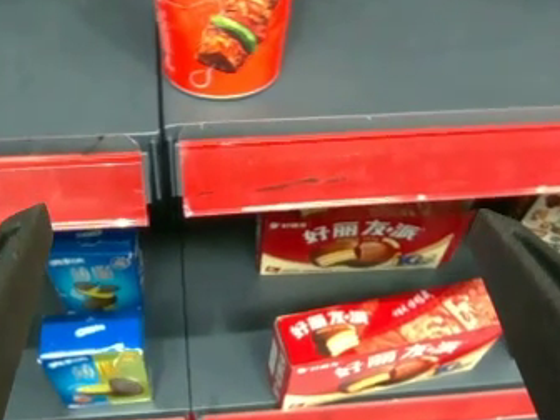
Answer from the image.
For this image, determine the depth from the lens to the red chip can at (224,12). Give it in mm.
Approx. 255 mm

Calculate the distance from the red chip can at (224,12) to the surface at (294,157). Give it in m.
Approx. 0.079 m

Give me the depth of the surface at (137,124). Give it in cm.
Approx. 27.7 cm

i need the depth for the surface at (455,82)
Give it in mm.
Approx. 316 mm

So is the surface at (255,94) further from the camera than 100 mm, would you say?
Yes

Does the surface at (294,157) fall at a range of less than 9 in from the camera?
No

